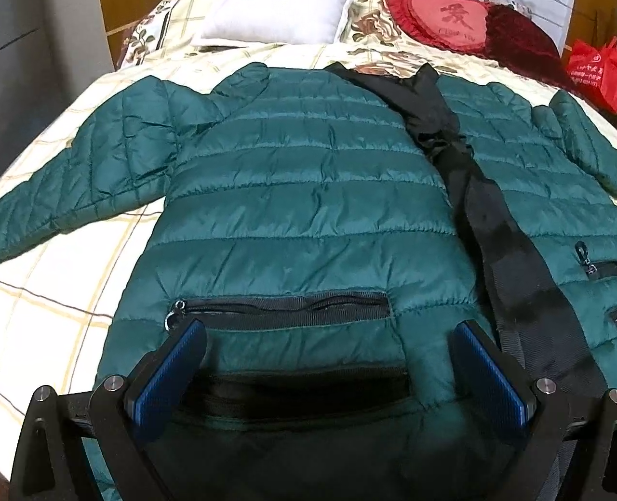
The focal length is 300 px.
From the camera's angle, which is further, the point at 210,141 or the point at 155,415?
the point at 210,141

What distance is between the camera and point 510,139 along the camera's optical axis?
259 millimetres

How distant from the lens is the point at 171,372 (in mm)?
86

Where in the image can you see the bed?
[44, 312]

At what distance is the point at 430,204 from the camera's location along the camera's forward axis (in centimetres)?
17.7

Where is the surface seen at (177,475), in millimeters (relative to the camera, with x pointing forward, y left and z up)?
(85, 55, -90)

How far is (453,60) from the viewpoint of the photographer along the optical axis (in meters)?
0.56

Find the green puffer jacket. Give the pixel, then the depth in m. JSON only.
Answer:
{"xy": [313, 196], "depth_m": 0.189}

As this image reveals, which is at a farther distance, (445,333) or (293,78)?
(293,78)

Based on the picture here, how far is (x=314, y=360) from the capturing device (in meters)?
0.12

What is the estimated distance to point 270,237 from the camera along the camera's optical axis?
0.17 metres

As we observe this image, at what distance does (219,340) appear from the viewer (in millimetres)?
130

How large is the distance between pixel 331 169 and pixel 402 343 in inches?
5.22

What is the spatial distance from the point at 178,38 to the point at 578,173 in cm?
101.9

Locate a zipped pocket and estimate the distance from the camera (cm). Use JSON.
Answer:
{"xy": [284, 305], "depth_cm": 14.1}

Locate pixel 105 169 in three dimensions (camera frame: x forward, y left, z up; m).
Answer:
(0.222, 0.190, 0.073)

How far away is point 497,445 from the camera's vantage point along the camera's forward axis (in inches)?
3.24

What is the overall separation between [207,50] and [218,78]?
33.7cm

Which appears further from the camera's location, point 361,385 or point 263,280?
point 263,280

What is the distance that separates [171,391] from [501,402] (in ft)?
0.34
